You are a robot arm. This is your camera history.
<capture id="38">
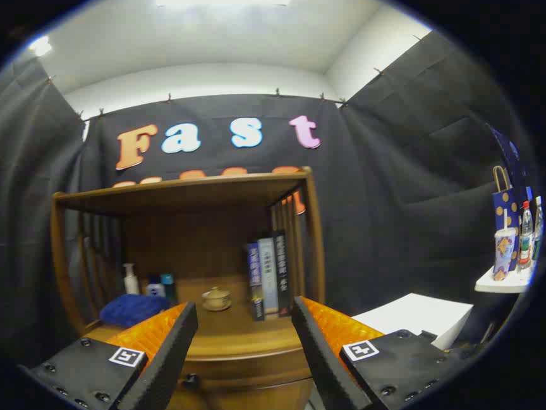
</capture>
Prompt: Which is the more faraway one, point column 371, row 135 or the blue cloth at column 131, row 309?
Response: Point column 371, row 135

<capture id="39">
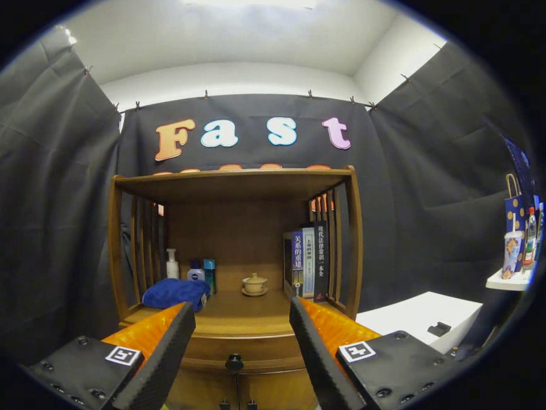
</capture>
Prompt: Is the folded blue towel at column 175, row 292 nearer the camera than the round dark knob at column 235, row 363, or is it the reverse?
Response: The round dark knob

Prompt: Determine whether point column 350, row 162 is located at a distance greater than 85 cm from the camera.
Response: Yes

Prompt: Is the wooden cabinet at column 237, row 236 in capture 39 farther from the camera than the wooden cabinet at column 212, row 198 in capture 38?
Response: Yes

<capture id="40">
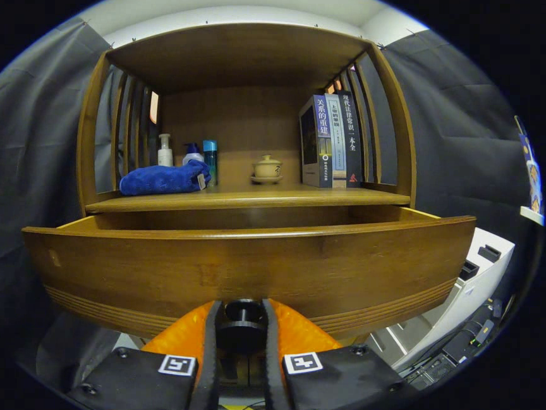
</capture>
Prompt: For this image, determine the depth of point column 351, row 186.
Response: About 45.9 cm

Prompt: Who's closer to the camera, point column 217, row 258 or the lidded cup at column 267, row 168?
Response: Point column 217, row 258

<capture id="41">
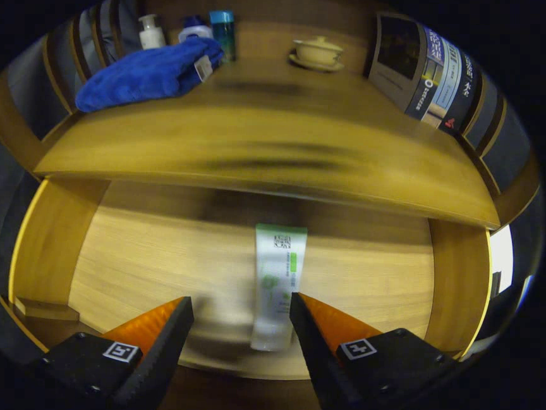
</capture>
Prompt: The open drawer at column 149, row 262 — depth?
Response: About 19.6 cm

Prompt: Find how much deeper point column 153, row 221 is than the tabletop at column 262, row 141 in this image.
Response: About 6.6 cm

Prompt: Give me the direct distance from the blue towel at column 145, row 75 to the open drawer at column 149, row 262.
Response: About 24.3 cm

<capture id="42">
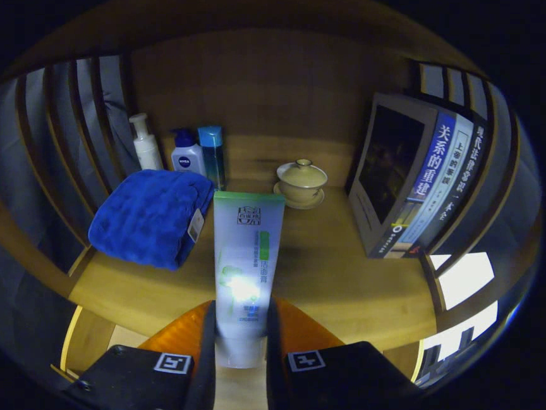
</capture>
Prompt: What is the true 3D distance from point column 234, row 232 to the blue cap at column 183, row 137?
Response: About 29.4 cm

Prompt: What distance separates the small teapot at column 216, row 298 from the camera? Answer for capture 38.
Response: About 53.4 cm

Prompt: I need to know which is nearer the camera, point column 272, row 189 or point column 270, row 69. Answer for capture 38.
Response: Point column 272, row 189

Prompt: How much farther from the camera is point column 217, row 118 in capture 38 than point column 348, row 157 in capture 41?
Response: 128.2 cm

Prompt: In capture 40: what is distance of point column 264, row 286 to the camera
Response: About 14.1 cm

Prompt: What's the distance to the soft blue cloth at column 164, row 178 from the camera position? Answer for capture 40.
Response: About 36.9 cm

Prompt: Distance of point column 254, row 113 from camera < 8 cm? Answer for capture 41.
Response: No

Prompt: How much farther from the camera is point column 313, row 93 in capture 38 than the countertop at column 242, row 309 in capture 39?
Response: 128.6 cm

